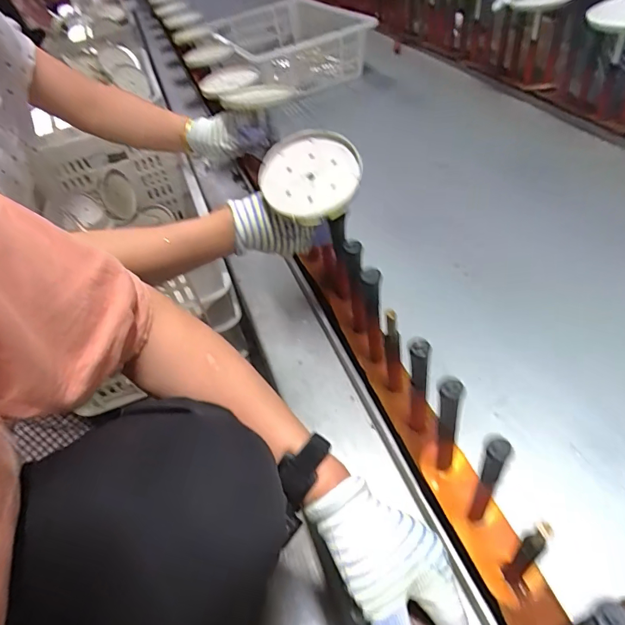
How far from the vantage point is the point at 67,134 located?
1.090m

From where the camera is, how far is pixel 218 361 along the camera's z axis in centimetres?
36.0

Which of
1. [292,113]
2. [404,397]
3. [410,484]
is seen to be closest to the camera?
[410,484]

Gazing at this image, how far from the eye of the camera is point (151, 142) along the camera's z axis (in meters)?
0.759

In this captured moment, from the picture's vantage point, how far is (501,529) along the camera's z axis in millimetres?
370

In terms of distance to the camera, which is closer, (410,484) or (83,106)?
(410,484)

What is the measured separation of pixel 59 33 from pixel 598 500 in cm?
208.3

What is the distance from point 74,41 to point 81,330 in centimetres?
177.8

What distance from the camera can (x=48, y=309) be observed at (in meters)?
0.264

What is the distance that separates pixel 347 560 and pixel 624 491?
28.2 centimetres

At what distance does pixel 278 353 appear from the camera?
57.2 cm

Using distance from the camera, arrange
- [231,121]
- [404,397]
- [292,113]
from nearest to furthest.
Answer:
[404,397], [231,121], [292,113]

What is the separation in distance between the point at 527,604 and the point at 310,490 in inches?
7.69

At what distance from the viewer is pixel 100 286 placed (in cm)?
30.0

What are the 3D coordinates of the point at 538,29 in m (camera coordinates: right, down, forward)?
(0.497, -0.621, 0.933)

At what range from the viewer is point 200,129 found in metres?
0.678

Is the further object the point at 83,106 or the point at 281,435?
the point at 83,106

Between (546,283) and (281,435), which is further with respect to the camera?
(546,283)

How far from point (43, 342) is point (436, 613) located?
33.4 centimetres

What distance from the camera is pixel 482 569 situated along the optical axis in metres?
0.364

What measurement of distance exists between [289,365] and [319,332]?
0.072 m

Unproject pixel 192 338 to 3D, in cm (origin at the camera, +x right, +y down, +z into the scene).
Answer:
(-10.1, 2.2, 35.8)

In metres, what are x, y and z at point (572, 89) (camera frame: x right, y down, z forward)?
(0.608, -0.523, 0.995)
